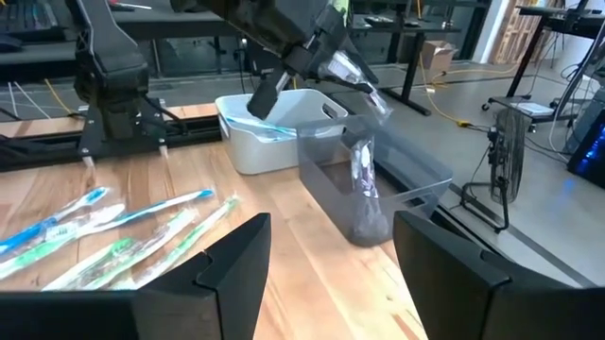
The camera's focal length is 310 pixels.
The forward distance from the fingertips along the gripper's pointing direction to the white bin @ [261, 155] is 34 cm.
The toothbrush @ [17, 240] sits 39 cm from the gripper's fingertips.
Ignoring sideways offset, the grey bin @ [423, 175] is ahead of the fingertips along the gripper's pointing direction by 29 cm.
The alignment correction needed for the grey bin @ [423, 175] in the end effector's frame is 15 cm right and 10 cm down.
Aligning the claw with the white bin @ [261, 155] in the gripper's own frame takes 8 cm left and 9 cm down.
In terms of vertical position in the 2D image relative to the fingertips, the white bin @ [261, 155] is further up.
